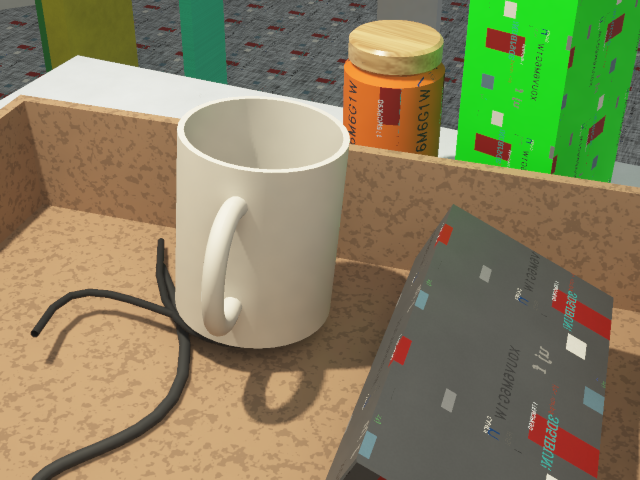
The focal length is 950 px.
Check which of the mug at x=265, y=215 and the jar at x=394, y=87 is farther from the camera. The jar.
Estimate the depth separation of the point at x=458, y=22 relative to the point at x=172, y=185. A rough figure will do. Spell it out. Two hundred eighty-seven centimetres.
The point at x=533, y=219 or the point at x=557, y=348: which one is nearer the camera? The point at x=557, y=348.
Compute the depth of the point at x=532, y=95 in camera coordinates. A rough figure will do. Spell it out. Forty-nine centimetres.
